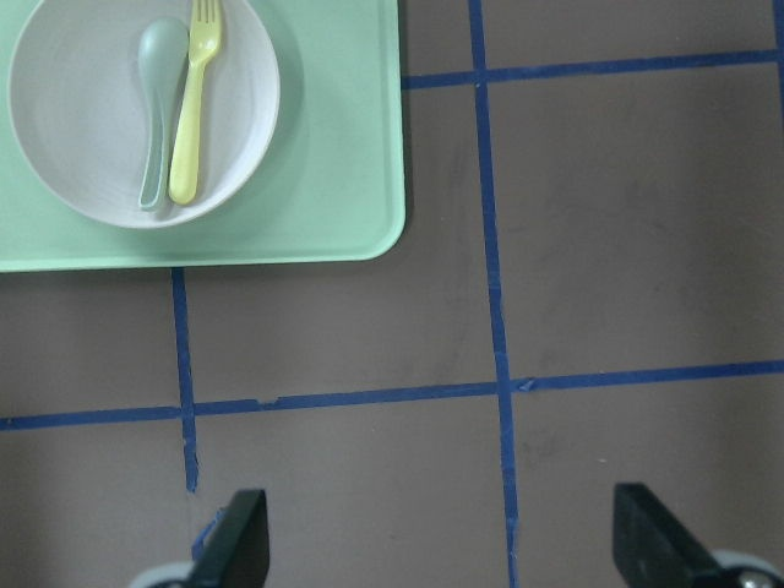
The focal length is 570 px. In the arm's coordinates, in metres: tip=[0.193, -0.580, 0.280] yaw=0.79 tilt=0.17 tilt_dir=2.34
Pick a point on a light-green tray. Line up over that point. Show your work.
Light-green tray: at (322, 199)
Spot straight below the gripper: (413, 393)
Gap right in the picture: about -0.066 m
Gap up in the picture: about 0.151 m
Picture right, in the arm's axes = (cos(yaw), sin(yaw)) = (cos(0.79), sin(0.79)) = (0.704, 0.710)
Picture up, in the arm's axes = (-sin(yaw), cos(yaw)) = (-0.710, 0.704)
Move = gap right * picture right + gap up * picture up = -0.066 * (0.704, 0.710) + 0.151 * (-0.710, 0.704) = (-0.154, 0.059) m
New position = tip + move = (0.193, -0.580) + (-0.154, 0.059) = (0.039, -0.521) m
Distance to move = sqrt((-0.154)^2 + 0.059^2) = 0.165 m
Lined up to begin with (within 0.02 m)? 0.165 >= 0.02, so no
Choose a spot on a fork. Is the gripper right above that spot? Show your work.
Fork: at (184, 186)
Spot straight below the gripper: (413, 393)
Gap right in the picture: about -0.167 m
Gap up in the picture: about 0.158 m
Picture right, in the arm's axes = (cos(yaw), sin(yaw)) = (cos(0.79), sin(0.79)) = (0.704, 0.710)
Picture up, in the arm's axes = (-sin(yaw), cos(yaw)) = (-0.710, 0.704)
Move = gap right * picture right + gap up * picture up = -0.167 * (0.704, 0.710) + 0.158 * (-0.710, 0.704) = (-0.230, -0.007) m
New position = tip + move = (0.193, -0.580) + (-0.230, -0.007) = (-0.037, -0.587) m
Distance to move = sqrt((-0.230)^2 + (-0.007)^2) = 0.230 m
Lined up (within 0.02 m)? 0.230 >= 0.02, so no
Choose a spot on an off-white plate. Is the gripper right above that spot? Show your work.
Off-white plate: at (75, 85)
Spot straight below the gripper: (413, 393)
Gap right in the picture: about -0.255 m
Gap up in the picture: about 0.243 m
Picture right, in the arm's axes = (cos(yaw), sin(yaw)) = (cos(0.79), sin(0.79)) = (0.704, 0.710)
Picture up, in the arm's axes = (-sin(yaw), cos(yaw)) = (-0.710, 0.704)
Move = gap right * picture right + gap up * picture up = -0.255 * (0.704, 0.710) + 0.243 * (-0.710, 0.704) = (-0.352, -0.010) m
New position = tip + move = (0.193, -0.580) + (-0.352, -0.010) = (-0.159, -0.590) m
Distance to move = sqrt((-0.352)^2 + (-0.010)^2) = 0.352 m
Lined up (within 0.02 m)? 0.352 >= 0.02, so no
